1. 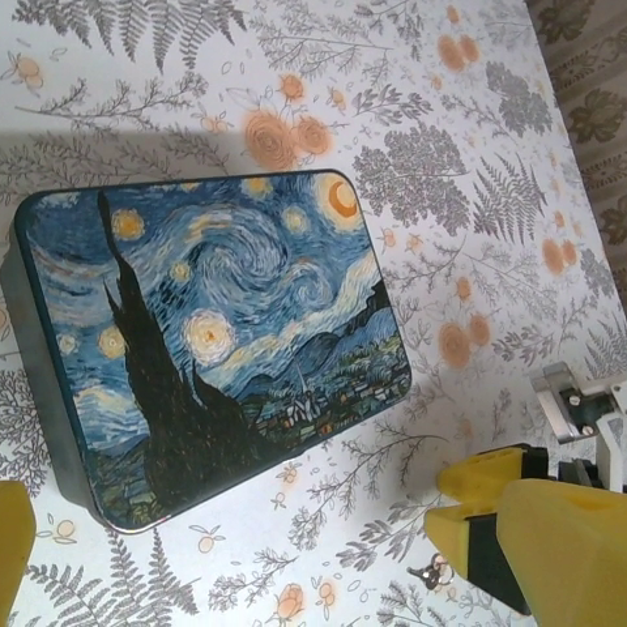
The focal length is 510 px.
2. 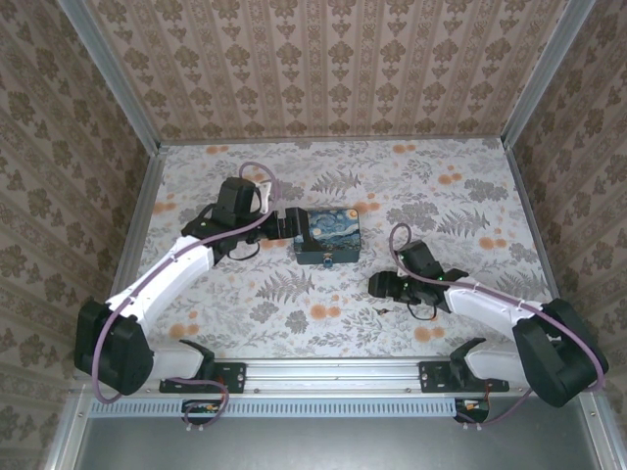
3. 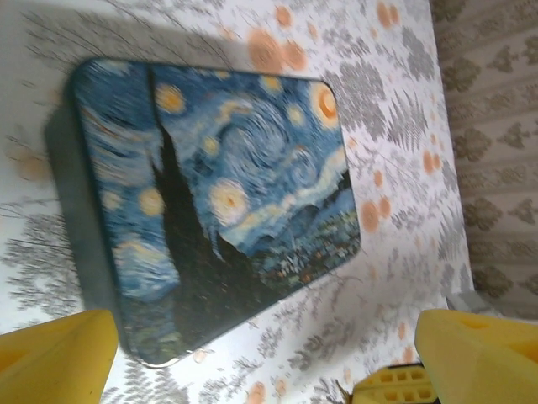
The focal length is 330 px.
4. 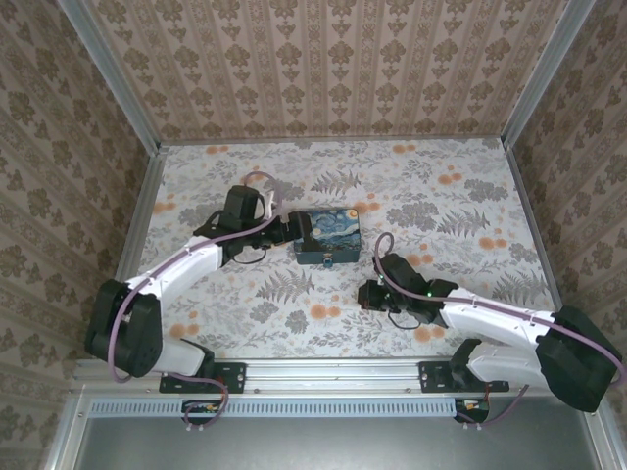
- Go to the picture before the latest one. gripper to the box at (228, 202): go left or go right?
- Left.
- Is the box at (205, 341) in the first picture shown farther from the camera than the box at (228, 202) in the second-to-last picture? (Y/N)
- Y.
